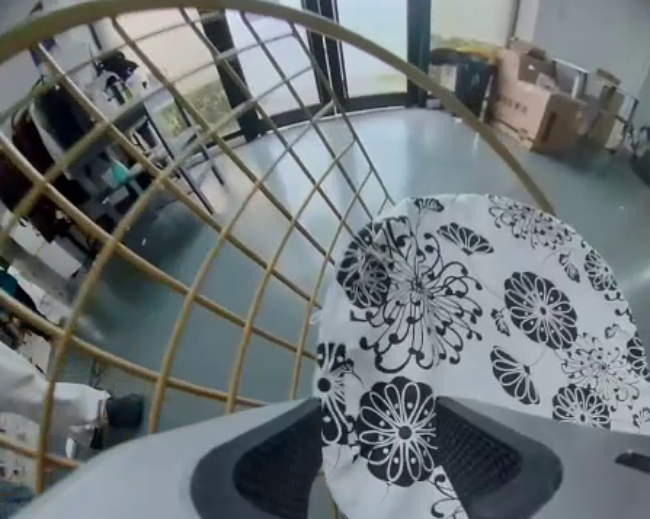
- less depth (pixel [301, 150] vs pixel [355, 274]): pixel [355, 274]
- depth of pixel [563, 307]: 15.4 cm
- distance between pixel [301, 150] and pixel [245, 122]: 75.8 cm
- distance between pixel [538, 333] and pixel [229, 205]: 146.0 cm
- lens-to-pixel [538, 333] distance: 15.3 cm
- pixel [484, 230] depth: 21.4 cm
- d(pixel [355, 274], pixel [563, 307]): 24.9 cm
